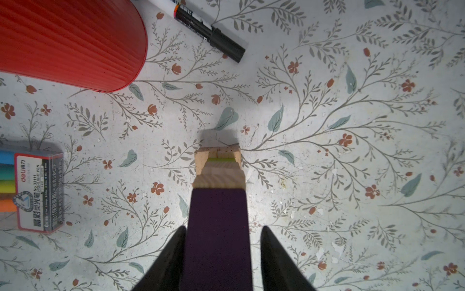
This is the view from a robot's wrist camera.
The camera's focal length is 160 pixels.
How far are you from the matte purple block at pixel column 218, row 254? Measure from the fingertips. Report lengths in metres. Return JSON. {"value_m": 0.029}
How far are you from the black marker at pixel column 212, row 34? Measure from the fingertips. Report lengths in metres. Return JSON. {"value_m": 0.175}
